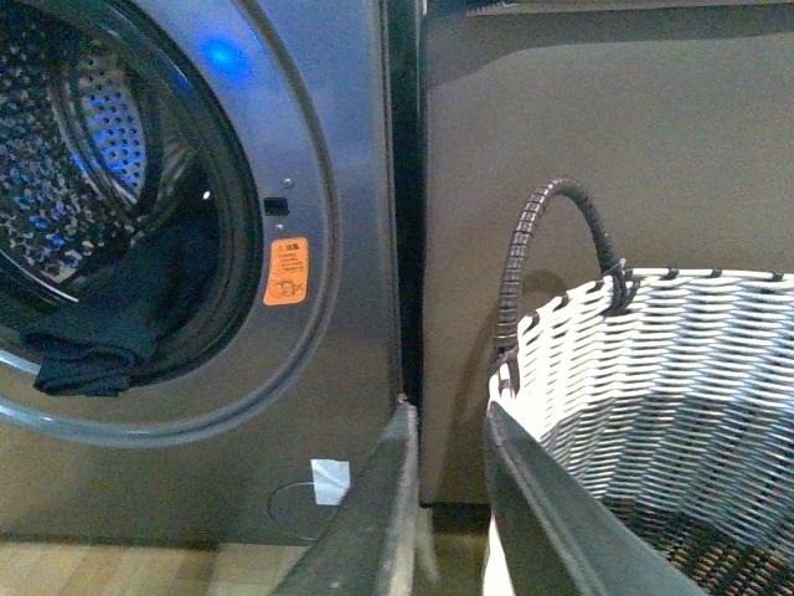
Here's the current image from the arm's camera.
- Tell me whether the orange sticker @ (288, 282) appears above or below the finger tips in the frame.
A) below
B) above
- B
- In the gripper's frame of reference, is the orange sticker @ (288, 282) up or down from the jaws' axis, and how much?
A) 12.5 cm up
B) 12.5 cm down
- B
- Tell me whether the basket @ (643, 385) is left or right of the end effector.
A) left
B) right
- B
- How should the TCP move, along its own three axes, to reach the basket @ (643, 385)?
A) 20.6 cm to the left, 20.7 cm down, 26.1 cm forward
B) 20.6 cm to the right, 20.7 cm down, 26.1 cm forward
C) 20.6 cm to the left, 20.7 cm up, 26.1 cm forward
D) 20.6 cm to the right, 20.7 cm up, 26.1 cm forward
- B
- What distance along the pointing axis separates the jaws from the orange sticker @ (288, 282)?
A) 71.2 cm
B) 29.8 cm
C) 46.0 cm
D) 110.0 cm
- B
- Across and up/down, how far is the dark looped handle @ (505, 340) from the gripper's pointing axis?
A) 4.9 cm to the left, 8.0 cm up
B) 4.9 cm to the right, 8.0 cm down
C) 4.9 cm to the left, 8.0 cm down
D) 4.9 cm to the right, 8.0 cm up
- B
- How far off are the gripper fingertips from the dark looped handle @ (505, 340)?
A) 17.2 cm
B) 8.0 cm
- A
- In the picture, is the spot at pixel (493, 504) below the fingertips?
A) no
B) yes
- B
